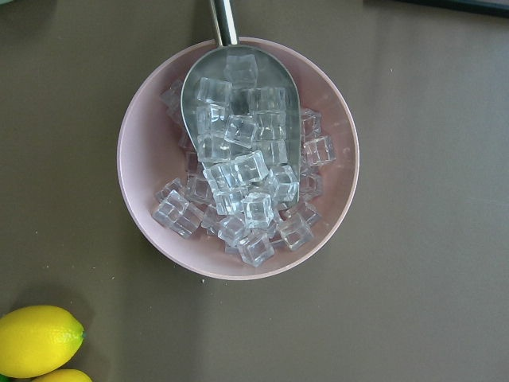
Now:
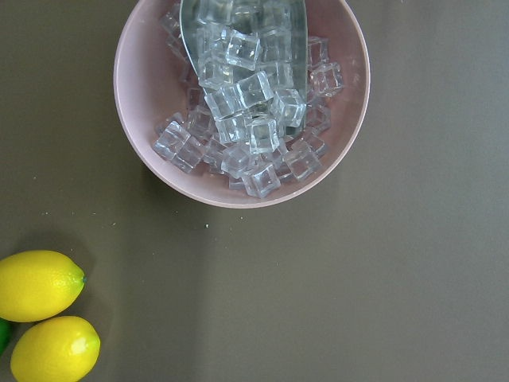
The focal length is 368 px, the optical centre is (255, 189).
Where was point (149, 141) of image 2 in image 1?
[149, 208]
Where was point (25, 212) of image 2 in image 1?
[26, 266]
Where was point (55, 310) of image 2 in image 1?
[54, 366]
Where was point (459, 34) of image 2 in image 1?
[445, 102]
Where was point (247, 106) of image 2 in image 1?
[243, 181]
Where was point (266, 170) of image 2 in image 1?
[261, 240]
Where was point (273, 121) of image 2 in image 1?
[268, 196]
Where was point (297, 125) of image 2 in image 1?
[291, 199]
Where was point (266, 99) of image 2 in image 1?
[261, 177]
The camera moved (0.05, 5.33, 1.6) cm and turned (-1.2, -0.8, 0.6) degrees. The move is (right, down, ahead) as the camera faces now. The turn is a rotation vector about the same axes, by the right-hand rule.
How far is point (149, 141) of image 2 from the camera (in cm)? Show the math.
In image 1: (149, 208)
Lens distortion: small
With the camera's turn undone = (149, 208) rotated by (1.2, 0.8, -0.6) degrees = (155, 201)
Disparity in y = 201 - 141 = 60 px
Pixels from centre = 201 - 189 = 12 px
Depth = (focal length · move down - pixels from centre · move ahead) / disparity = (368 · 5.33 - 12 · 1.6) / 60 = (1961.44 - 19.2) / 60 = 1942.24 / 60 = 32.4 cm
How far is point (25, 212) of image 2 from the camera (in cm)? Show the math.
In image 1: (26, 266)
Lens distortion: small
With the camera's turn undone = (26, 266) rotated by (1.2, 0.8, -0.6) degrees = (35, 260)
Disparity in y = 260 - 212 = 48 px
Pixels from centre = 260 - 189 = 71 px
Depth = (focal length · move down - pixels from centre · move ahead) / disparity = (368 · 5.33 - 71 · 1.6) / 48 = (1961.44 - 113.6) / 48 = 1847.84 / 48 = 38.5 cm
